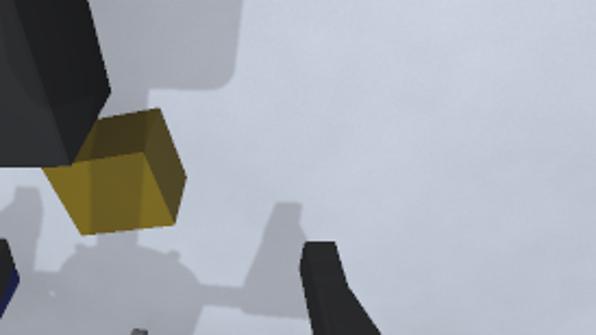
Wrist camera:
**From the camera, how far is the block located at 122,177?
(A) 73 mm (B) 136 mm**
(B)

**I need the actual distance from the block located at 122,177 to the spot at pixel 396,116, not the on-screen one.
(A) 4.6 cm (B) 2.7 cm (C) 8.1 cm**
(C)

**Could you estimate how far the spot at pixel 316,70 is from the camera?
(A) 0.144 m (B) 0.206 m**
(A)

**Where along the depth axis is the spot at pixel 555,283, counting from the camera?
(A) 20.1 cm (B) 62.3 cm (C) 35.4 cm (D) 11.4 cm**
(A)

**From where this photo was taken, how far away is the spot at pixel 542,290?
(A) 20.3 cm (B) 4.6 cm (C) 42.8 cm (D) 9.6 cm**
(A)

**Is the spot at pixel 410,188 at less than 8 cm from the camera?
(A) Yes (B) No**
(B)

